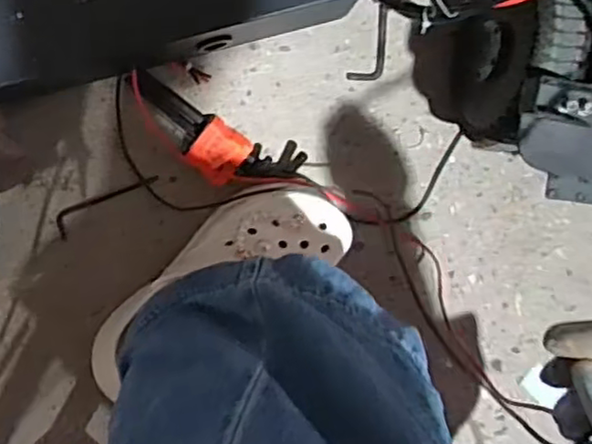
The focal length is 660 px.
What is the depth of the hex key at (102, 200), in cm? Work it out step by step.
Opposite edges: (56, 233), (155, 174)
True span ≈ 11.3 cm
Span in the image = √((155 - 56)² + (233 - 174)²) = 115 px
Distance from the camera = focal length × true span / span in the image = 660 × 11.3 / 115 = 64.9 cm
